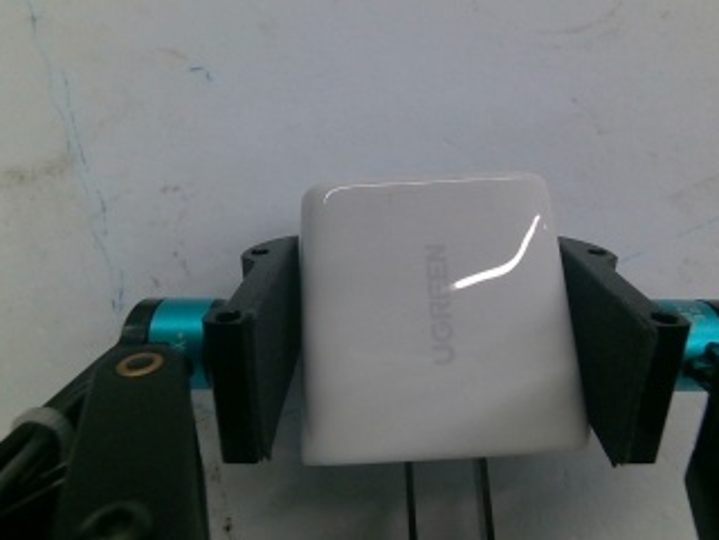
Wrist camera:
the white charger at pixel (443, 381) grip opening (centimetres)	4.3
